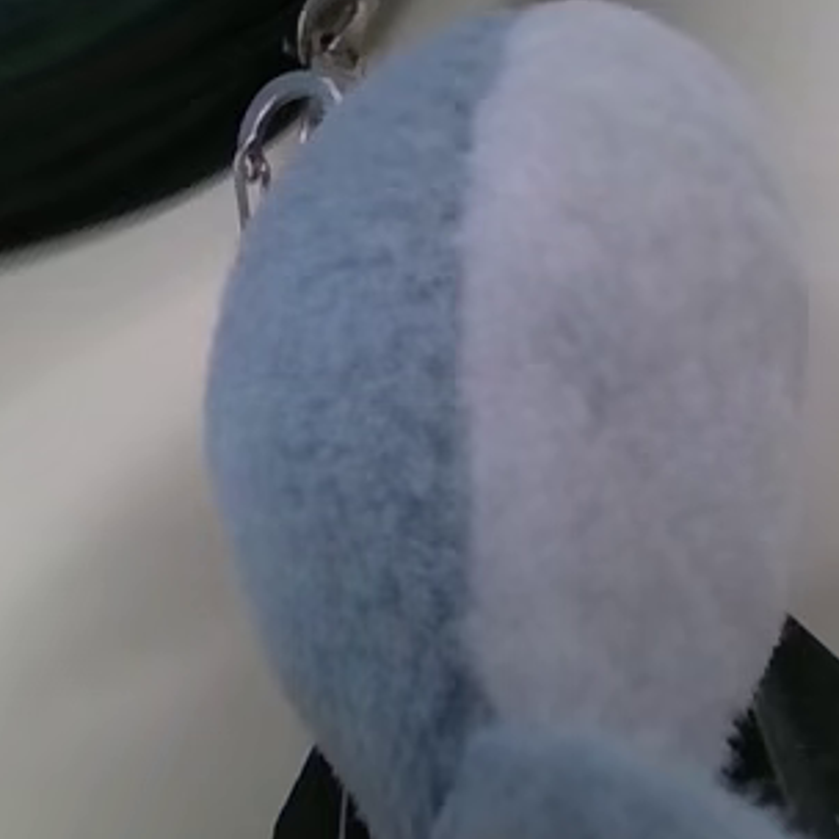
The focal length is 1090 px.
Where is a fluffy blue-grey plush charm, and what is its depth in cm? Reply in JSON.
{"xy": [506, 373], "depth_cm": 5.8}
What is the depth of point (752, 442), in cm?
6.5
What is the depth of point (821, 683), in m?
0.068
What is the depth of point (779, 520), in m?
0.067
